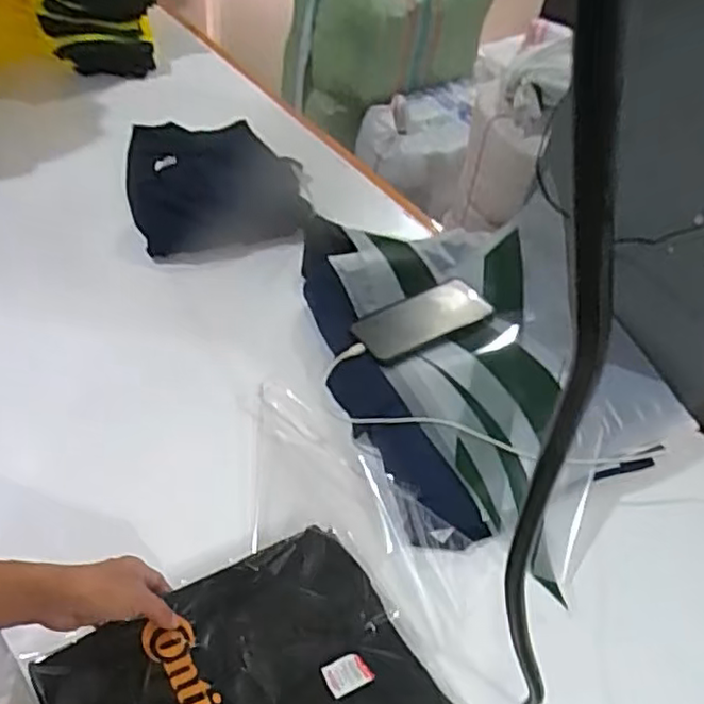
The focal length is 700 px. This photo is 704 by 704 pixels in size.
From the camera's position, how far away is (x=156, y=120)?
1272mm

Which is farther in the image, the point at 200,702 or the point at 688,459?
the point at 688,459

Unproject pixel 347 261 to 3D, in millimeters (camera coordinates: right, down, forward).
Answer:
(-13, -106, 935)

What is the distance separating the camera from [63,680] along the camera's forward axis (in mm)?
567

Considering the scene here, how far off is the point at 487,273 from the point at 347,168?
37.3 cm

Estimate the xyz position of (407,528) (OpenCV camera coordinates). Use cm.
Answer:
(5.9, 19.7, 75.5)

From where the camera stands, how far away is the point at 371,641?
63.0cm

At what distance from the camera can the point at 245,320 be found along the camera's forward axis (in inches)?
37.70

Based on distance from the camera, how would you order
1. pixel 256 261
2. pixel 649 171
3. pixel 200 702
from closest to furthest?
pixel 200 702 → pixel 649 171 → pixel 256 261

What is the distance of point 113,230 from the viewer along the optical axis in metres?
1.060

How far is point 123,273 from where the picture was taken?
3.370ft

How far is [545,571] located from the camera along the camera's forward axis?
73.3cm

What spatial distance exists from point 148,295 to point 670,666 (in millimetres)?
791

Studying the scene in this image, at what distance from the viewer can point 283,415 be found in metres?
0.850

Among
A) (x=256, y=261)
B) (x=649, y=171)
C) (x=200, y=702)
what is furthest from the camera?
(x=256, y=261)

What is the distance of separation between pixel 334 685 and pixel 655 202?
0.614 meters

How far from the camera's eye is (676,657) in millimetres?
718

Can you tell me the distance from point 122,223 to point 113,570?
62.3 centimetres

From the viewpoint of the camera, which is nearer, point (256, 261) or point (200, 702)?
point (200, 702)

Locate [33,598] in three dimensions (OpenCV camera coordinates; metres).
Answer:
(-0.258, 0.197, 0.510)

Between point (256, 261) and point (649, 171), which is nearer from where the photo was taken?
point (649, 171)

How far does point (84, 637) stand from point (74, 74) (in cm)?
105.2

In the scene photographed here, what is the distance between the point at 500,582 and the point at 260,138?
82.7cm
